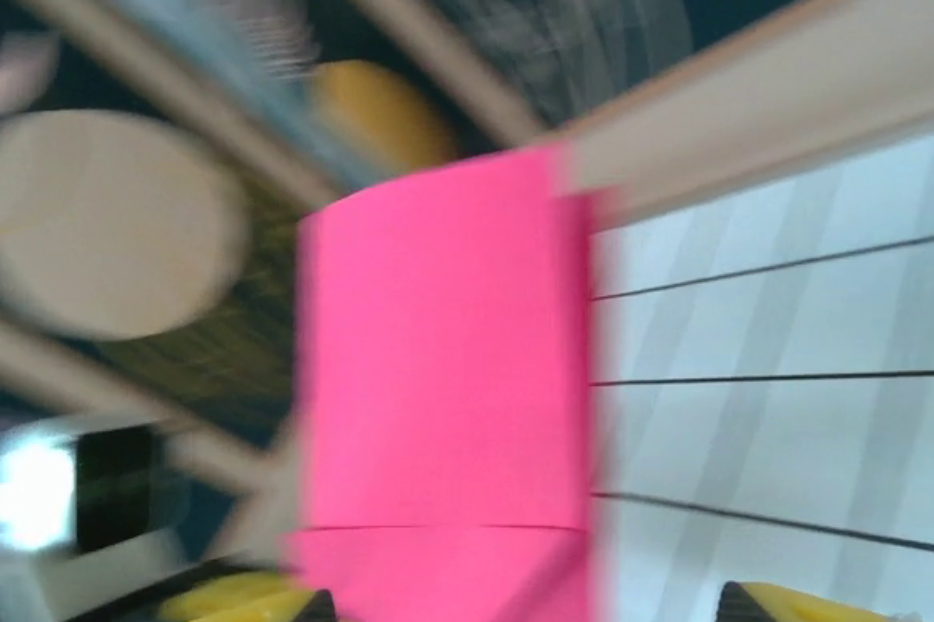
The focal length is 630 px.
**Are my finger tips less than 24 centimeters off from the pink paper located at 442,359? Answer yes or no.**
yes

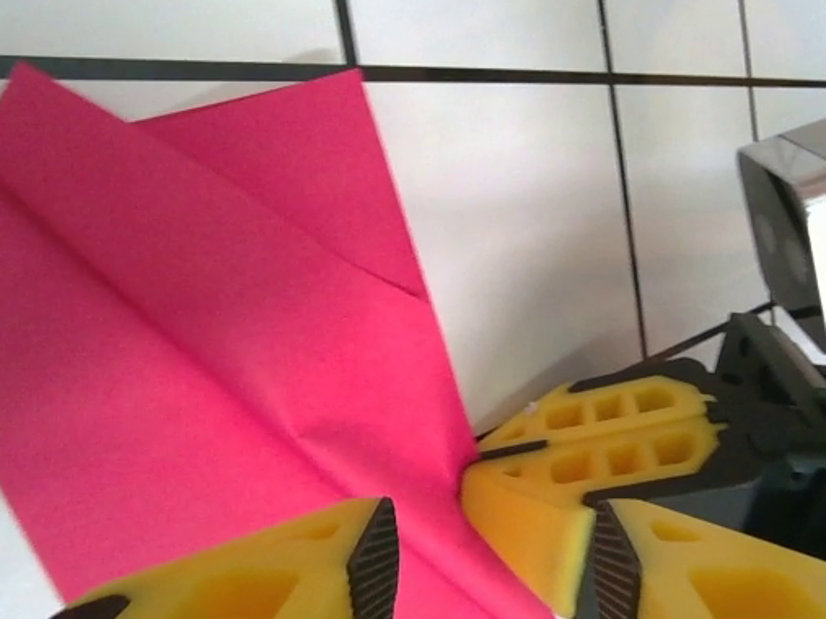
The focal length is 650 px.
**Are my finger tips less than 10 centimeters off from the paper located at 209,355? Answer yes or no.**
yes

